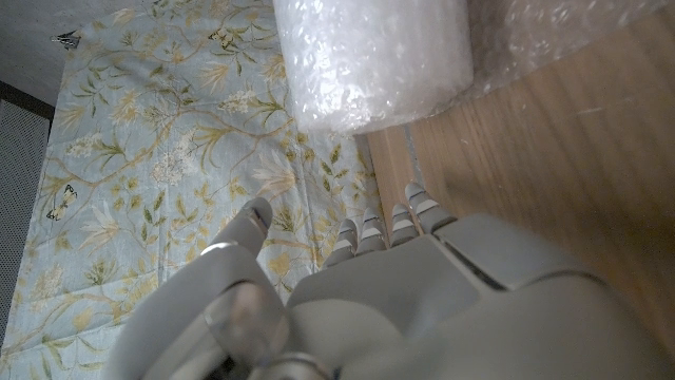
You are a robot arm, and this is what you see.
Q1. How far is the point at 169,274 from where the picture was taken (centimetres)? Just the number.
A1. 50.0

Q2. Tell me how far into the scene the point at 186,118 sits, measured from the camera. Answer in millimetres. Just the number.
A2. 604

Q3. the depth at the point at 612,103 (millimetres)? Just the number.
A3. 83

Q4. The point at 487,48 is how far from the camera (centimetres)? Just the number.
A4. 13.5

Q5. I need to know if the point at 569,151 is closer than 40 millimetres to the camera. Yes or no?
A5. No

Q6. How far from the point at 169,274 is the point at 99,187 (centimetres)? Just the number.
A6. 30.6

